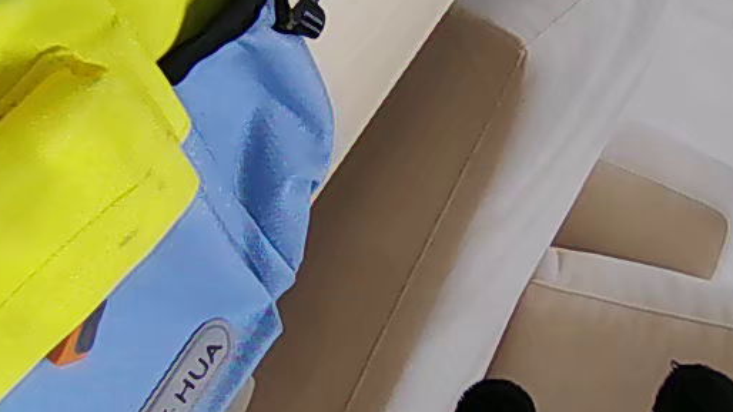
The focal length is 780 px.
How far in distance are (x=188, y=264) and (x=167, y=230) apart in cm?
2.1

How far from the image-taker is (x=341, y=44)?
0.428 meters

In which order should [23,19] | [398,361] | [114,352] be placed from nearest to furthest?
[23,19], [114,352], [398,361]

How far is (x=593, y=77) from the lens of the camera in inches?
26.52

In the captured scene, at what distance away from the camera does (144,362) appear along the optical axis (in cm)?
26.2

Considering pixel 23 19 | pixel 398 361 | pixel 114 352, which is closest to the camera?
pixel 23 19

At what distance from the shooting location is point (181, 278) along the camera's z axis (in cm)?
25.3

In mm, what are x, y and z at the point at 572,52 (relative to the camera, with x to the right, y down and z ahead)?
(189, -141, 689)

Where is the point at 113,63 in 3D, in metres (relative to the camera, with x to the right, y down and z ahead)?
(-0.060, -0.035, 0.197)

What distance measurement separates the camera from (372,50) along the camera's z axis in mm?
484

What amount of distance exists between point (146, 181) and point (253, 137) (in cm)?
8.1

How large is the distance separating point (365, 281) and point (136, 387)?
34.1cm

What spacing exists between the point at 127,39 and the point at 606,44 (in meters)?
0.577

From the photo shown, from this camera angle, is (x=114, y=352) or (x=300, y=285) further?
(x=300, y=285)

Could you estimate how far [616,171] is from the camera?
62.3 cm

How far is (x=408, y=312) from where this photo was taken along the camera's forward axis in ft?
1.915

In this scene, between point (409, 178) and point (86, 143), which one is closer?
point (86, 143)

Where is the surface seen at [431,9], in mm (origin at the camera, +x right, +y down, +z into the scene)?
(48, -143, 557)

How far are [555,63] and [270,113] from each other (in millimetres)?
462

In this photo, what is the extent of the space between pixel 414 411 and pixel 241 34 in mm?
385

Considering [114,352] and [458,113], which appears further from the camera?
[458,113]

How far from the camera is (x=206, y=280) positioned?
0.870 feet

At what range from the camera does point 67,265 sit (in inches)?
7.83
